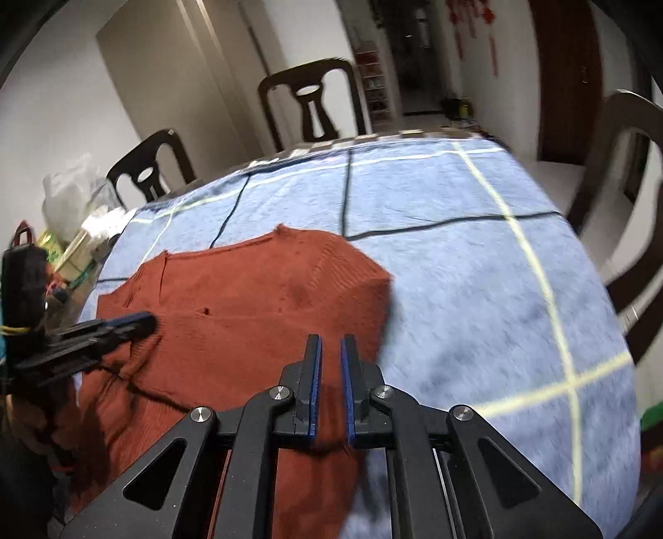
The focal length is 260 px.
Depth to the surface at (373, 68), please.
=> 2144 millimetres
distance from camera to the surface at (508, 383)?
=> 112 millimetres
Guess how far the surface at (385, 258) is from the lens.
=> 202 millimetres
please estimate depth for the surface at (313, 413)
=> 73 millimetres
please estimate depth for the surface at (442, 225)
=> 208 millimetres
Using depth, how far is the surface at (385, 258) from the surface at (373, 68)?
=> 3102 millimetres
Need to know the nearer one: the surface at (444, 188) or the surface at (240, 367).
=> the surface at (240, 367)
I need the actual distance from the surface at (240, 367) to the surface at (444, 188), not the on-screen one.
=> 257 millimetres
